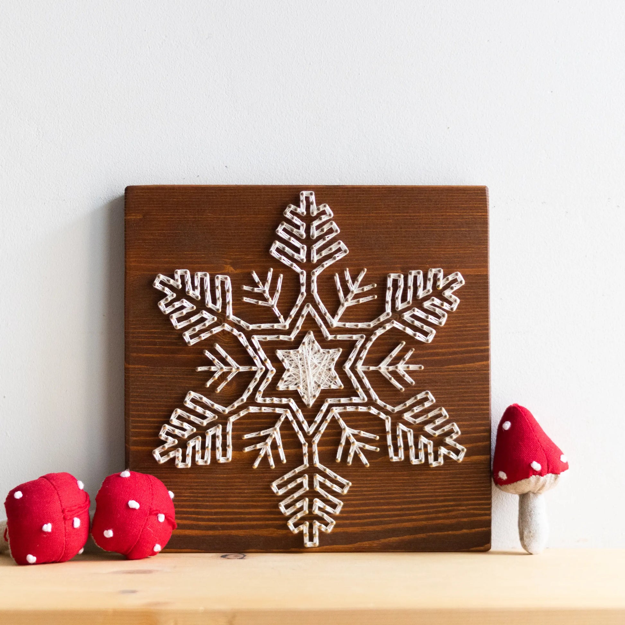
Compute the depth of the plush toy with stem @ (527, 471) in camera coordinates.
58.9 cm.
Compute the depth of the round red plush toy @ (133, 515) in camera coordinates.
57.0 cm.
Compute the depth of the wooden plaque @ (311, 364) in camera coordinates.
61.1 cm.
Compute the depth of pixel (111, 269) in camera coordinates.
62.7 cm.
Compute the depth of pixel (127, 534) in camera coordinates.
57.1 cm.
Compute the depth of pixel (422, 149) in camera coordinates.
63.4 cm.
